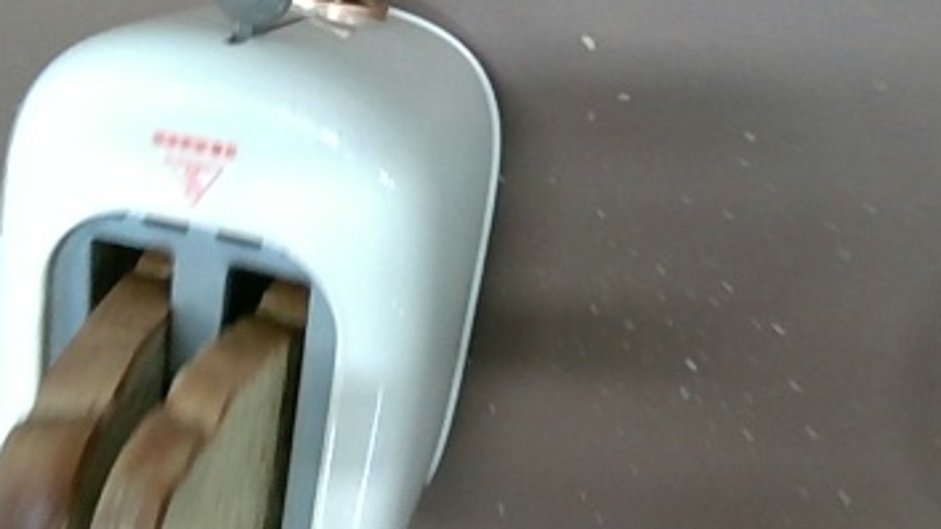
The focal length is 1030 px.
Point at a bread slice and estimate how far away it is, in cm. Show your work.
Pixel: (102, 384)
Edges: (4, 446), (101, 483)
Apparent span = sqrt((101 - 4)^2 + (483 - 446)^2) = 104 px
Real span ≈ 2.5 cm
Distance = focal length * real span / apparent span = 1030 * 2.5 / 104 = 24.8 cm
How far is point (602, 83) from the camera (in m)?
0.426
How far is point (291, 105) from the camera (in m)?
0.281
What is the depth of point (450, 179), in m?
0.330
